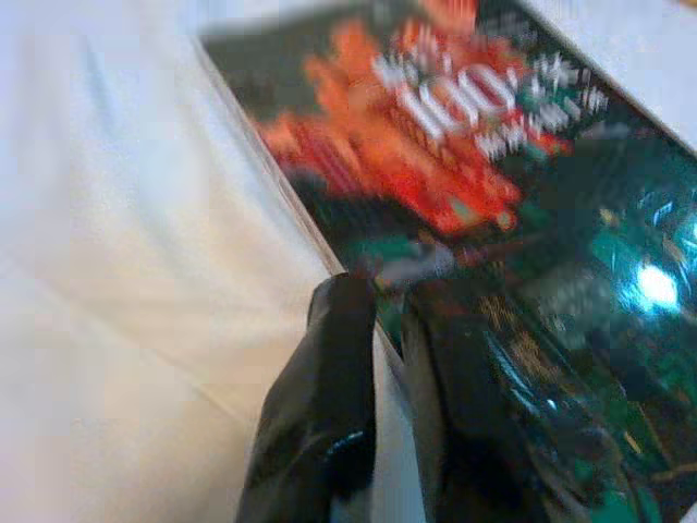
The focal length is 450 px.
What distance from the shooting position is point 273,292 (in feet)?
0.422

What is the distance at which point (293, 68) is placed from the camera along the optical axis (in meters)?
0.172

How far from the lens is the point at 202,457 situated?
0.342 feet

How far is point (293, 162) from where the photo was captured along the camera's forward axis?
0.151 m

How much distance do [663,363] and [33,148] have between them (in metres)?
0.203

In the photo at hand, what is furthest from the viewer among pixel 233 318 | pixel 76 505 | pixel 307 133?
pixel 307 133

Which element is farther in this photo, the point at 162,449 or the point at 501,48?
the point at 501,48

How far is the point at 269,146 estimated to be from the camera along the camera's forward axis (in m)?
0.155

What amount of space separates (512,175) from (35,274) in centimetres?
14.8

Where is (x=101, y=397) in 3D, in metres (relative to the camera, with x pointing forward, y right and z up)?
(0.108, -0.060, -0.032)

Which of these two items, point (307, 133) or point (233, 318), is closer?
point (233, 318)

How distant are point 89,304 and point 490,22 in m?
0.185

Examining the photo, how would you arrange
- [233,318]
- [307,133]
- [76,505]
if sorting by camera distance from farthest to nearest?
[307,133] > [233,318] > [76,505]

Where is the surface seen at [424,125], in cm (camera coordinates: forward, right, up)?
(15.8, 2.6, 4.9)

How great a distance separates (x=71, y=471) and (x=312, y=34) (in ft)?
0.555

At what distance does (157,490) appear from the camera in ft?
0.326

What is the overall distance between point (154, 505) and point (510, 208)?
125 mm

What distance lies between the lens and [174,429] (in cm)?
10.6

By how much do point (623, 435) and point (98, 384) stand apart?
0.430 ft

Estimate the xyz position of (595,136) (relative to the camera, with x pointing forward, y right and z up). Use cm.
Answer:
(15.8, 8.8, 4.6)

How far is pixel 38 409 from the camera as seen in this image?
10.4 cm

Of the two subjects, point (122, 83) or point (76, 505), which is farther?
point (122, 83)

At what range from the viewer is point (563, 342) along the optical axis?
0.397 ft
